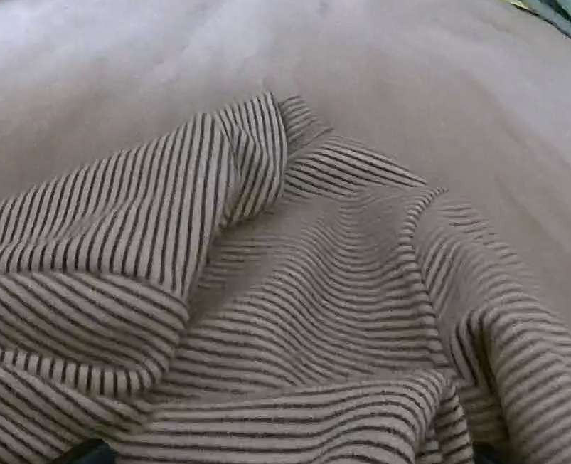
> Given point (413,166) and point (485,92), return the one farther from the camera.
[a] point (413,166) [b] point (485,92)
[b] point (485,92)
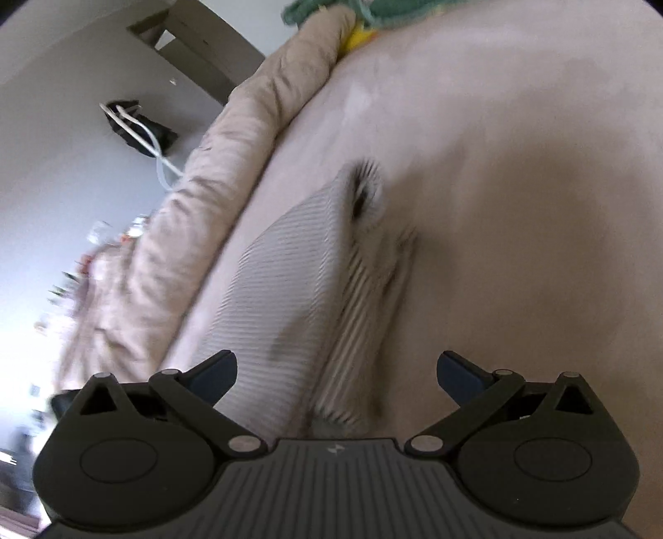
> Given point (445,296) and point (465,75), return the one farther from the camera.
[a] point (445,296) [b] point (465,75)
[b] point (465,75)
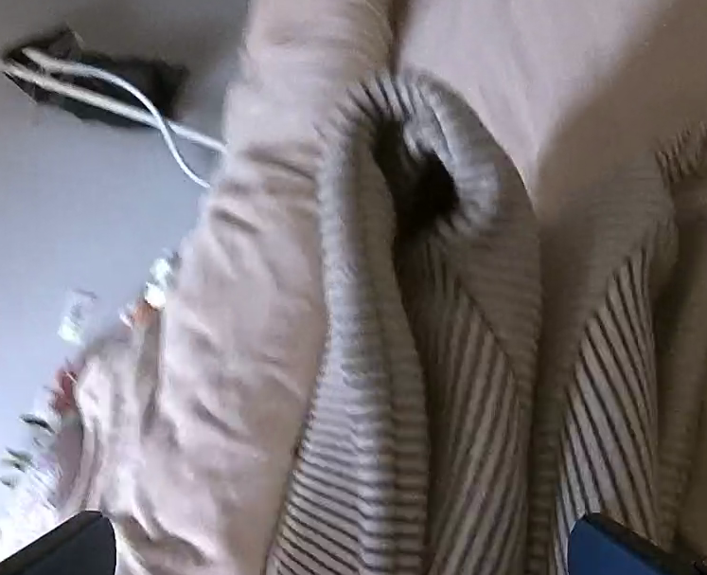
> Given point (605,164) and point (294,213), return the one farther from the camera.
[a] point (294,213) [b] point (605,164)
[a] point (294,213)
